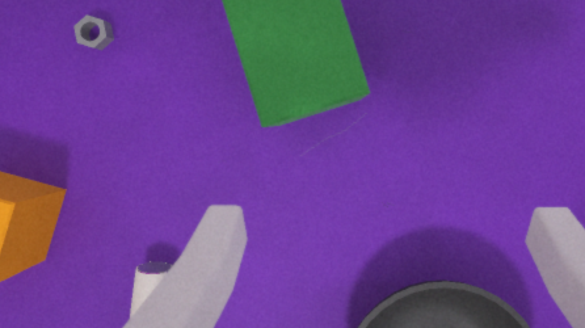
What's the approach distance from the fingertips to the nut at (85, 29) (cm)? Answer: 13.2 centimetres.
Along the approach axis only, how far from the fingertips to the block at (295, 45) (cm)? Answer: 7.5 centimetres.
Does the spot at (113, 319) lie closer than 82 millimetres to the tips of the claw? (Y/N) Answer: N.
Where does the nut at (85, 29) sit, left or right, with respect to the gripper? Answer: Left.
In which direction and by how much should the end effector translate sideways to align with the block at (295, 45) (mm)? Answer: Left 34 millimetres.
